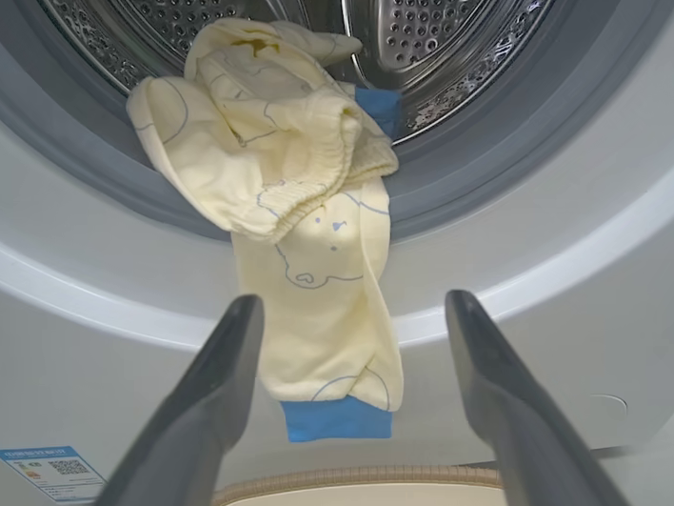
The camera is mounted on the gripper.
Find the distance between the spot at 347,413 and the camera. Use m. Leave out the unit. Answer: 0.272
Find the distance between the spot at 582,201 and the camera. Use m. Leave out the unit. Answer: 0.228
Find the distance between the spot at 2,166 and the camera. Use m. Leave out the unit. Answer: 0.199
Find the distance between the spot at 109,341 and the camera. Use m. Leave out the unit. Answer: 0.250
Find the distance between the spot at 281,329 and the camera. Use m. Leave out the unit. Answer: 0.245
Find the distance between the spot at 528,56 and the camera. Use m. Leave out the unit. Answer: 0.236
